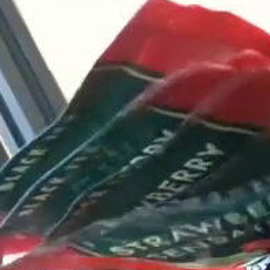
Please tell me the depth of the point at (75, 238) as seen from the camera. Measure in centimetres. About 10.8 centimetres
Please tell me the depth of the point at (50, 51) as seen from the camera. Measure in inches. About 6.9 inches
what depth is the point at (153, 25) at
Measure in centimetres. About 9.4 centimetres
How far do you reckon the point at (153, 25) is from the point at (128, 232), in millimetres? About 46 millimetres
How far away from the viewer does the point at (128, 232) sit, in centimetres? About 10.5 centimetres
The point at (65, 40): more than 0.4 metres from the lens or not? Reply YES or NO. NO
